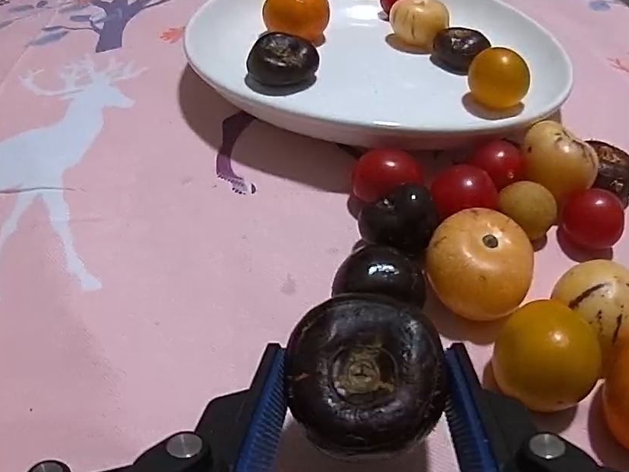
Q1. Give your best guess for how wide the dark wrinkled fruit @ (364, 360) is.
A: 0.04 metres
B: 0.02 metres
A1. A

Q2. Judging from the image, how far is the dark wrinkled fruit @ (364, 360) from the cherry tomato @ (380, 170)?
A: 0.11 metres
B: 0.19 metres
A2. A

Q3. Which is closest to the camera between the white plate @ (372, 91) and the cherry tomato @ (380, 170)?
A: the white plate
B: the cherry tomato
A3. B

